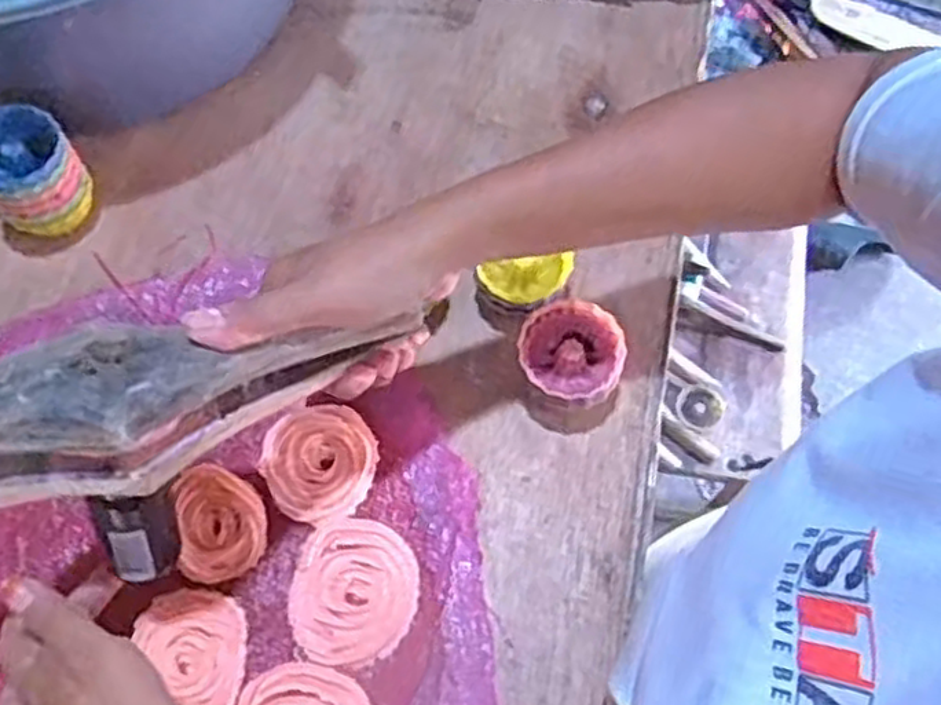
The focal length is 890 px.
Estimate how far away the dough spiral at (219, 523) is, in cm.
52.3
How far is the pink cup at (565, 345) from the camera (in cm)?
55.1
